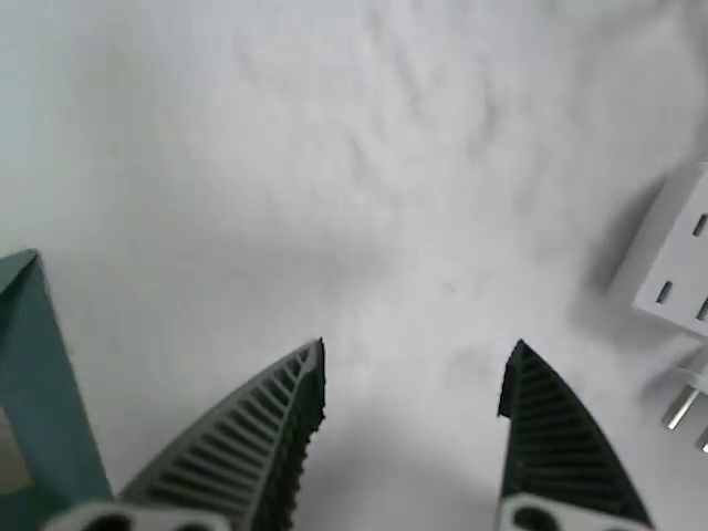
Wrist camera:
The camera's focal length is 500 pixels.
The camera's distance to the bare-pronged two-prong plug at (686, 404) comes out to 16.6 centimetres.
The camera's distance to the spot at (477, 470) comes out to 18.3 centimetres.
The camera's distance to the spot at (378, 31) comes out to 18.2 centimetres.
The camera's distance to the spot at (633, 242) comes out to 16.8 centimetres.
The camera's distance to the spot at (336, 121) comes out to 18.7 centimetres.
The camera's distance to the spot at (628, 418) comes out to 17.2 centimetres.
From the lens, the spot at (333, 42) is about 18.6 centimetres away.
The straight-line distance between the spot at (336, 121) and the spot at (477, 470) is 13.9 centimetres.
